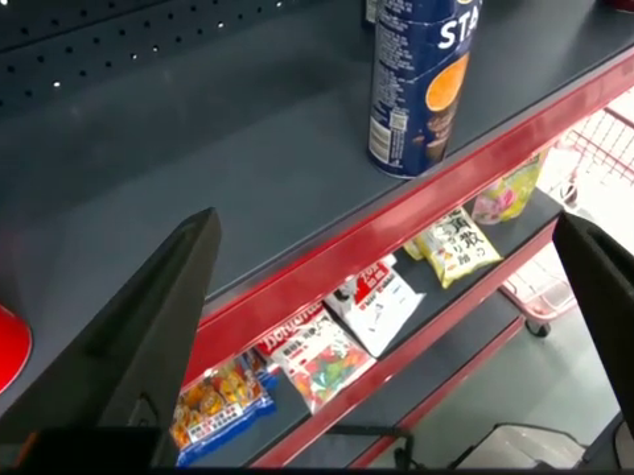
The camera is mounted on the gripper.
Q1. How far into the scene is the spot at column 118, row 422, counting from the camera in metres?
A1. That's 0.074 metres.

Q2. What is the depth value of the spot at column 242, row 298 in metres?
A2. Maybe 0.294 metres.

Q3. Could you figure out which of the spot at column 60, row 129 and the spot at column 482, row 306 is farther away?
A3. The spot at column 482, row 306 is deeper.

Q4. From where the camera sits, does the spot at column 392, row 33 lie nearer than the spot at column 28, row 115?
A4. yes

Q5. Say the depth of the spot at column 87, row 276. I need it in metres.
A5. 0.312 metres from the camera.

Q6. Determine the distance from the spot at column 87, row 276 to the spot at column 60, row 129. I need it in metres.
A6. About 0.176 metres apart.

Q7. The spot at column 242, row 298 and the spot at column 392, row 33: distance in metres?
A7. Just about 0.199 metres.

